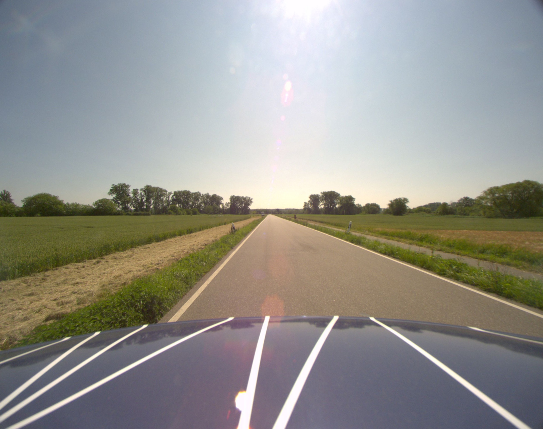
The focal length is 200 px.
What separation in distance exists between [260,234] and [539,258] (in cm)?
1337

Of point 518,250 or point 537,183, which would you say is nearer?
point 518,250

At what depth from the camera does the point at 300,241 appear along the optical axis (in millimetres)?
11562

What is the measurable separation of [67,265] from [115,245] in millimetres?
2782

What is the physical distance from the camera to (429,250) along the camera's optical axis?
10.6 m

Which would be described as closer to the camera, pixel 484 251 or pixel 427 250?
pixel 484 251

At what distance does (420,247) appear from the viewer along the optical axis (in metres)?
11.2

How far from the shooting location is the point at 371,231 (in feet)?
63.0

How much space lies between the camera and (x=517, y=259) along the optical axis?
7.60 metres

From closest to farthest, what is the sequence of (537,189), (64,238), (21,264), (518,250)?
(21,264), (518,250), (64,238), (537,189)

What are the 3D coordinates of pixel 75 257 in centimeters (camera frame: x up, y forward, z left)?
(-182, 851, 835)

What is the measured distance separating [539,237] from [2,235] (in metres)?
41.9

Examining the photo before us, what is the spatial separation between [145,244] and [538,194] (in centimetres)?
12577

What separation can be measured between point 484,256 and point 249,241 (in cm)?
1085

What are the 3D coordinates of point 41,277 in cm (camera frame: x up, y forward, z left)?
(-219, 693, 801)

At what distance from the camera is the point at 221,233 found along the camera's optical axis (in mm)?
20038

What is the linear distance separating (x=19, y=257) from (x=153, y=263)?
193 inches

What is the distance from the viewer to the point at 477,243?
1056 cm

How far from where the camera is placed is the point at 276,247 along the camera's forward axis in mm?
9705

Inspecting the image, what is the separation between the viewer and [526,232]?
1923cm

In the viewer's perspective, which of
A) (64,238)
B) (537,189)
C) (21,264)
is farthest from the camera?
(537,189)

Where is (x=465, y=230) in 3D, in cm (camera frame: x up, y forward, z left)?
(-157, 2085, -1952)

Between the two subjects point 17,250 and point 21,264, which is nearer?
point 21,264
